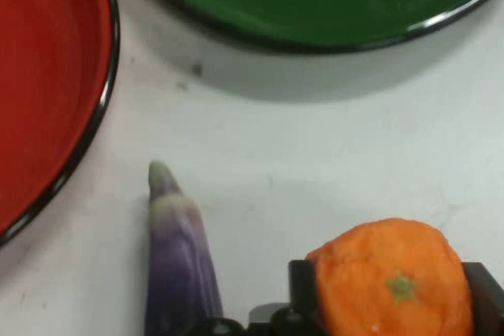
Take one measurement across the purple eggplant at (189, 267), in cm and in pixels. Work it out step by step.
True size ≈ 2.4 cm
Edges: (149, 266), (213, 268)
Apparent size = sqrt((213 - 149)^2 + (268 - 266)^2) = 64 px
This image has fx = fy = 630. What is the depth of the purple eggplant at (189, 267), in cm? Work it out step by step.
Distance = focal length * true size / apparent size = 630 * 2.4 / 64 = 23.6 cm
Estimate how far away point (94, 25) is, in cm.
27.8
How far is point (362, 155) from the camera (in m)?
0.288
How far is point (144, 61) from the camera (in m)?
0.309
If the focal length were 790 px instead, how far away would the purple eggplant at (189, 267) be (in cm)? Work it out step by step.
Distance = focal length * true size / apparent size = 790 * 2.4 / 64 = 29.6 cm
